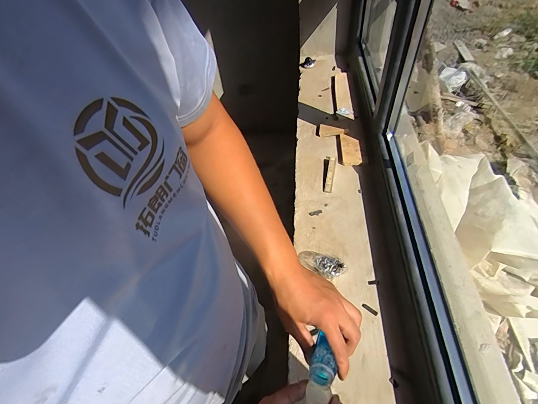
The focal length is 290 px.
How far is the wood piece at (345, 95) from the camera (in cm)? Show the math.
Opposite edges: (339, 72), (346, 117)
True size ≈ 17.8 cm
Size in the image = √((346 - 339)² + (117 - 72)²) = 46 px
Distance = focal length · true size / size in the image = 290 · 17.8 / 46 = 112.2 cm
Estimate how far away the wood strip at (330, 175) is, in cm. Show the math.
Opposite edges: (332, 157), (327, 193)
True size ≈ 10.3 cm
Size in the image = √((332 - 327)² + (193 - 157)²) = 36 px
Distance = focal length · true size / size in the image = 290 · 10.3 / 36 = 83.0 cm
